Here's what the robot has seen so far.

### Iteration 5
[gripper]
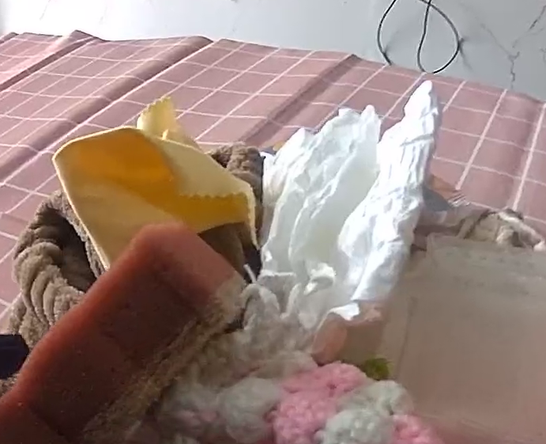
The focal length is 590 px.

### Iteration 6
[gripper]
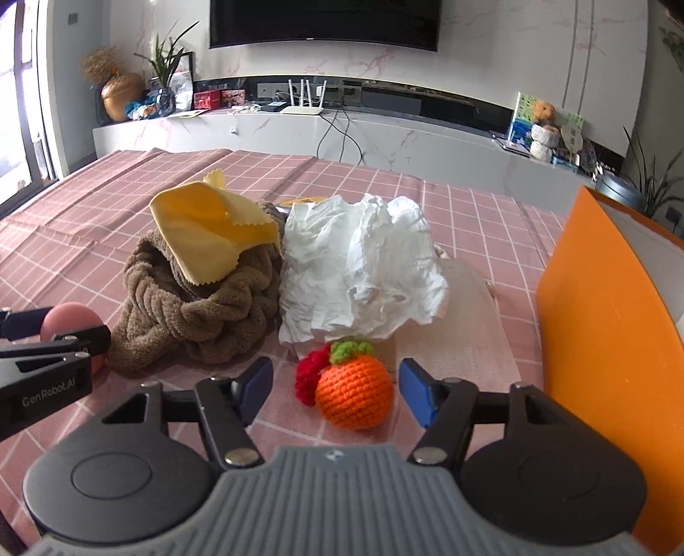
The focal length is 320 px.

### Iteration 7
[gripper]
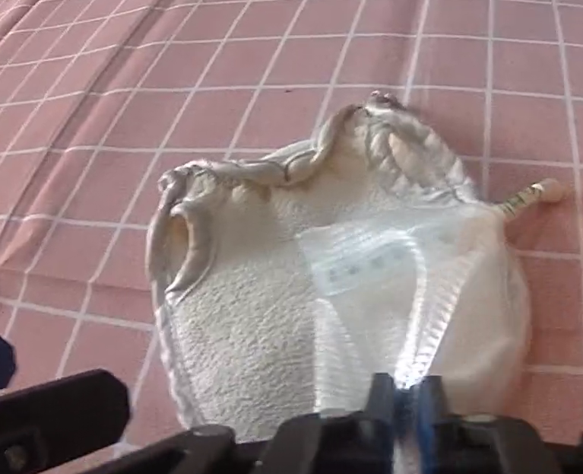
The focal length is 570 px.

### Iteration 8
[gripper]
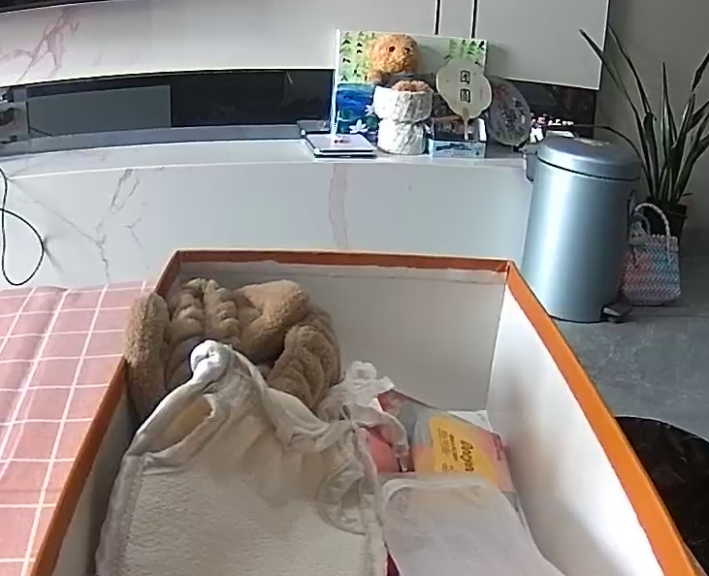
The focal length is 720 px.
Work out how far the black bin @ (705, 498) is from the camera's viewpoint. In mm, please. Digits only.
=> 743
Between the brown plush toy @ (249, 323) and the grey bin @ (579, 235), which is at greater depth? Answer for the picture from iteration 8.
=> grey bin
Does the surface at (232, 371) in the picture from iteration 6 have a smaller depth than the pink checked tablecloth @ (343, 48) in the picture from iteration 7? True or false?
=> True.
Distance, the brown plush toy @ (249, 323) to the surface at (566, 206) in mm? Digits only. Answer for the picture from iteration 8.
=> 1302
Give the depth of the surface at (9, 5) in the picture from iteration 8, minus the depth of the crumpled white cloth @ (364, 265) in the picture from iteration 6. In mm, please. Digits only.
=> 1321
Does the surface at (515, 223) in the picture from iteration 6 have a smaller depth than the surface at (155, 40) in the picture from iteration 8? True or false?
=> True.
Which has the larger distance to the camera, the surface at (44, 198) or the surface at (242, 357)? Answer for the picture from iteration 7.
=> surface at (44, 198)
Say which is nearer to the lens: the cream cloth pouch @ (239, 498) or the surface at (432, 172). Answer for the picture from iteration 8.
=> cream cloth pouch @ (239, 498)
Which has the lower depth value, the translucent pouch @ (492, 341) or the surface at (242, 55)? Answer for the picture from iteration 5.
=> translucent pouch @ (492, 341)
